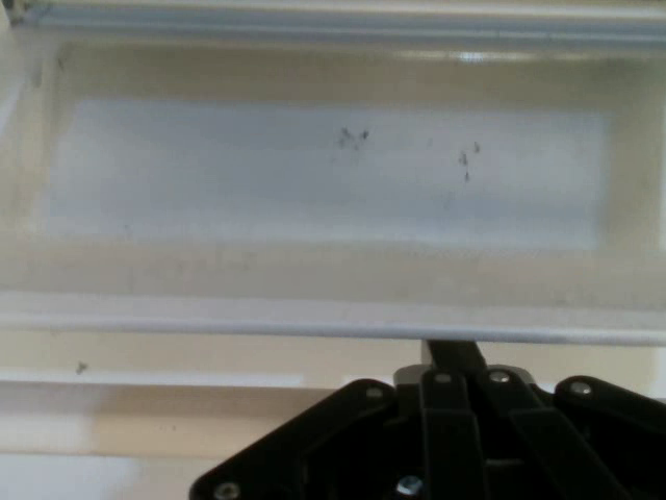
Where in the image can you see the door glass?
(322,172)

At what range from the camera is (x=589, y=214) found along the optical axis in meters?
0.35

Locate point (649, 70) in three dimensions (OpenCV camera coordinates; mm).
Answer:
(183, -103, 367)

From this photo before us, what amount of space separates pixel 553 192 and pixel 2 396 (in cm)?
31.3

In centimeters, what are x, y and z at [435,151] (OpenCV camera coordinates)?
(5.8, -5.5, 35.7)

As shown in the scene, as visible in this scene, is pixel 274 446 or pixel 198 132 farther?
pixel 198 132

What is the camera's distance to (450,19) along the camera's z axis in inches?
13.30

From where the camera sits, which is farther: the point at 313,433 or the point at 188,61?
the point at 188,61

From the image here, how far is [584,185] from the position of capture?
355mm

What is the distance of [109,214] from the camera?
360 millimetres

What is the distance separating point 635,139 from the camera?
363mm

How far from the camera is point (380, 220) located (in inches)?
13.71

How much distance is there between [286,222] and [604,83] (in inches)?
7.85

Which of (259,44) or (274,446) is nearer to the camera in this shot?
(274,446)

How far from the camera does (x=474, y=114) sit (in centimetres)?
36.1

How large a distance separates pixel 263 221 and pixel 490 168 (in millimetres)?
131

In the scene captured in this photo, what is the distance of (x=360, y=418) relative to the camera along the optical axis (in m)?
0.12

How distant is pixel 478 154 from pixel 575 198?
2.33 inches
